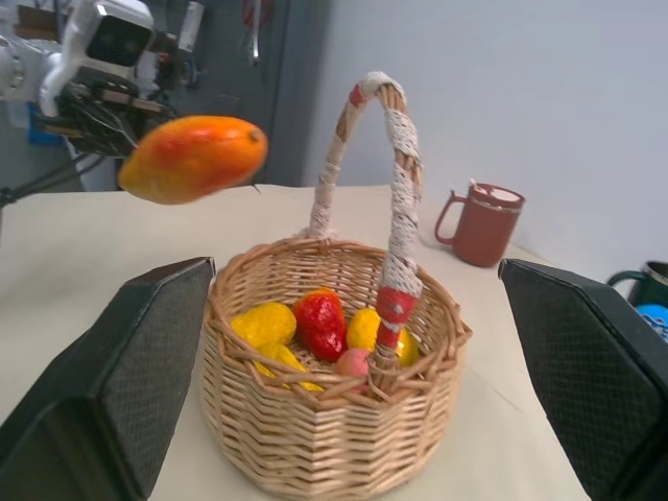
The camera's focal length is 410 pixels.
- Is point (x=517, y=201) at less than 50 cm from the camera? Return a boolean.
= false
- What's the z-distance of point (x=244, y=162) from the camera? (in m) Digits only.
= 0.241
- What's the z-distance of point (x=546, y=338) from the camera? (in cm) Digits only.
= 8.0
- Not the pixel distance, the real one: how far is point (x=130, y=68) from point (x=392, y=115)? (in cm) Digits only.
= 22.9
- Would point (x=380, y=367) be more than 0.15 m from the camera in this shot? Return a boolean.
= true
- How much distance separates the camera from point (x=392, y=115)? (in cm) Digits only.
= 22.0
